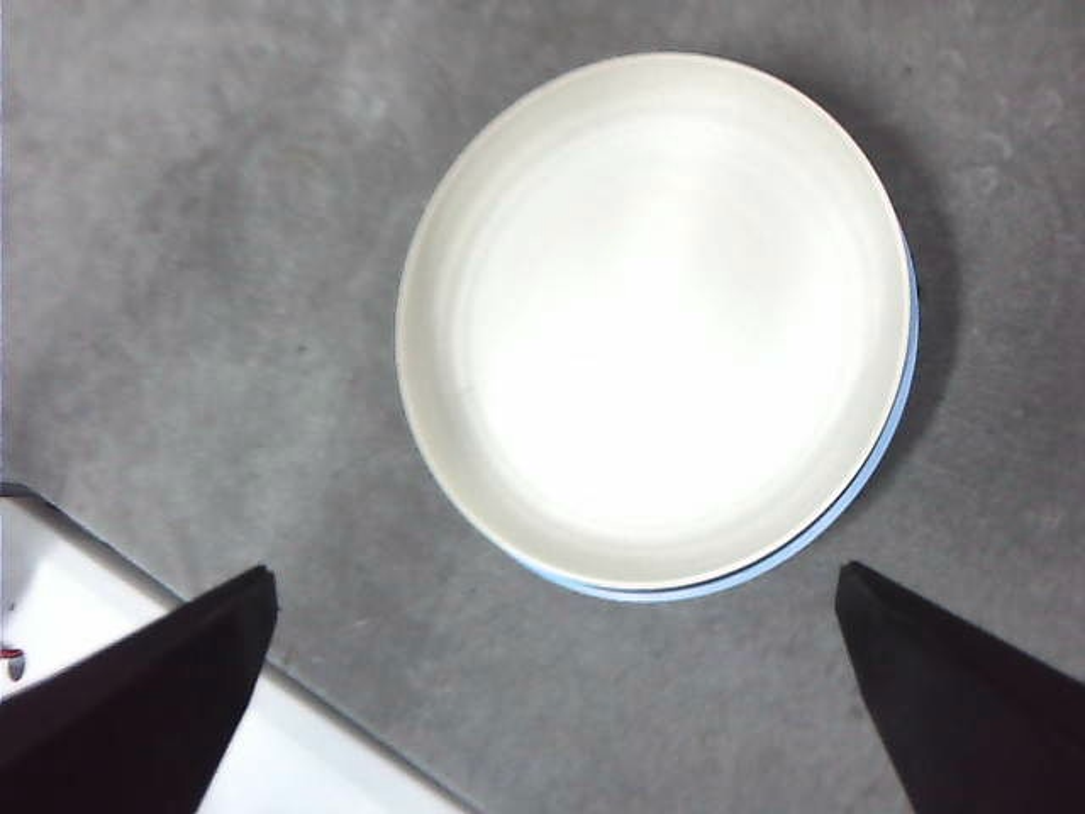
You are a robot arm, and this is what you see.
The white plate near [653, 314] sits 12.5 inches from the camera.
The real-world width of the white plate near [653, 314] is close to 8.1 inches.
The depth of the blue plate near [712, 587] is 10.8 inches.
A straight line from the blue plate near [712, 587] to the white plate near [653, 314] would be 4.5 inches long.
